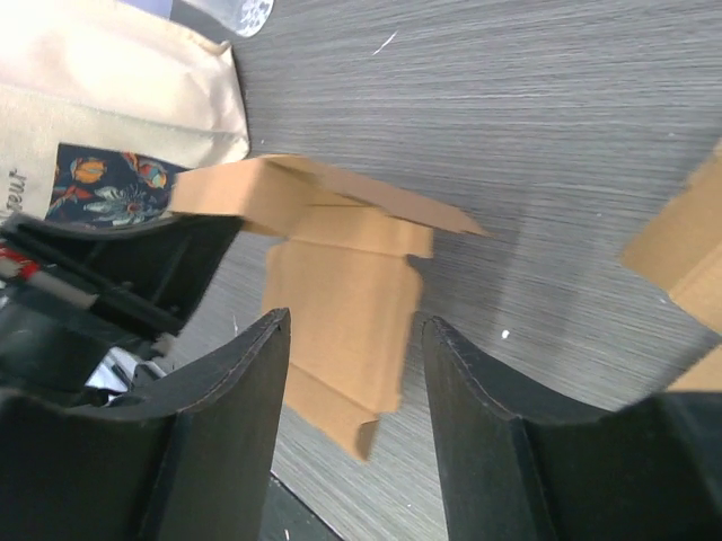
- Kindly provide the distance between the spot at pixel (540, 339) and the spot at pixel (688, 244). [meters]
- 0.086 meters
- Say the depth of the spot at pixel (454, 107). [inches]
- 11.7 inches
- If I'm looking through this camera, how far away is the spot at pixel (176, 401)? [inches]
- 2.9 inches
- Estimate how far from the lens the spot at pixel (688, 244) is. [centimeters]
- 19.6 centimeters
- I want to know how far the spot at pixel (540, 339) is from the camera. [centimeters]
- 24.8 centimeters
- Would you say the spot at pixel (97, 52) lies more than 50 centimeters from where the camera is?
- no
